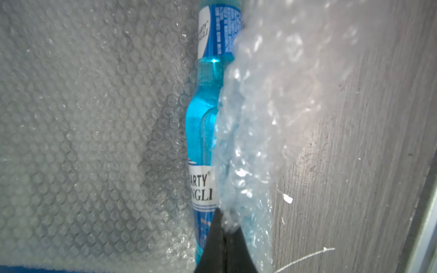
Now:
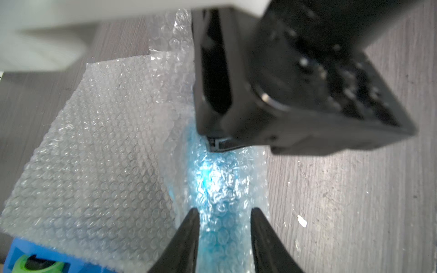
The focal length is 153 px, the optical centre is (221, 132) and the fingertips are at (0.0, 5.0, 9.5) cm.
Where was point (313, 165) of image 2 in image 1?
[300, 139]
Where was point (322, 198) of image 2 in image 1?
[309, 173]
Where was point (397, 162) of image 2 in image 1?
[399, 118]
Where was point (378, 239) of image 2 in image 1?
[364, 201]
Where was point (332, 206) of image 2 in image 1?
[320, 179]
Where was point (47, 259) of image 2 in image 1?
out of view
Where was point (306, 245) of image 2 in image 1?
[292, 218]
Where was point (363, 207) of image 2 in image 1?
[352, 174]
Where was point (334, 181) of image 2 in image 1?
[323, 153]
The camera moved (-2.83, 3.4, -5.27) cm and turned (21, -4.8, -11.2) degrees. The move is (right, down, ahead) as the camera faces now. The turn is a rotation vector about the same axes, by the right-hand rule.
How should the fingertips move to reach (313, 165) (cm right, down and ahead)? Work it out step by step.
Same point in image 1: (300, 139)
Lens distortion: small
With the camera's turn undone = (300, 139) rotated by (-21, 4.8, 11.2) degrees = (318, 221)
Disparity in y = 221 - 165 = 56 px
Pixels from centre = 221 - 132 = 89 px
Depth = (focal length * move down - pixels from centre * move ahead) / disparity = (153 * 3.4 - 89 * (-5.27)) / 56 = (520.2 - (-469.03)) / 56 = 989.23 / 56 = 17.7 cm
Right of the camera ~ 10.7 cm
Down from the camera ~ 3.6 cm
From the fingertips = (right, down, depth) - fingertips = (10.7, 3.6, 17.7) - (0.0, 5.0, 9.5) = (10.7, -1.4, 8.2) cm
Would closing now pinch that exact spot? no
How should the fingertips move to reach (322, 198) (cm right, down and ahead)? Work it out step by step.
Same point in image 1: (309, 173)
Lens distortion: small
With the camera's turn undone = (309, 173) rotated by (-21, 4.8, 11.2) degrees = (331, 273)
Disparity in y = 273 - 198 = 75 px
Pixels from centre = 273 - 132 = 141 px
Depth = (focal length * move down - pixels from centre * move ahead) / disparity = (153 * 3.4 - 141 * (-5.27)) / 75 = (520.2 - (-743.07)) / 75 = 1263.27 / 75 = 16.8 cm
Right of the camera ~ 11.1 cm
Down from the camera ~ 6.9 cm
From the fingertips = (right, down, depth) - fingertips = (11.1, 6.9, 16.8) - (0.0, 5.0, 9.5) = (11.1, 1.9, 7.3) cm
Would closing now pinch that exact spot? no
